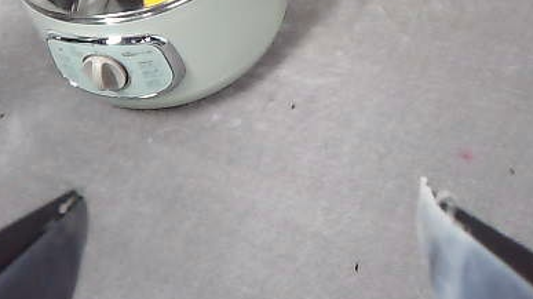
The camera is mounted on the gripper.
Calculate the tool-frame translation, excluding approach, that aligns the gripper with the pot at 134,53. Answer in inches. Aligning the claw with the pot at 134,53 in the tool frame takes 4 in to the left and 3 in down.
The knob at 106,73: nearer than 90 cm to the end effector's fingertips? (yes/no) Yes.
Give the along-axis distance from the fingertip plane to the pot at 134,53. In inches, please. 15 in from the fingertips.
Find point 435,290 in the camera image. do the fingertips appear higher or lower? The fingertips are higher in the camera image.
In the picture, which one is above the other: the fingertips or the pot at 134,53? In the picture, the pot at 134,53 is above the fingertips.
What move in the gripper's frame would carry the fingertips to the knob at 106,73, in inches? Move 5 in to the left, 4 in down and 15 in forward.
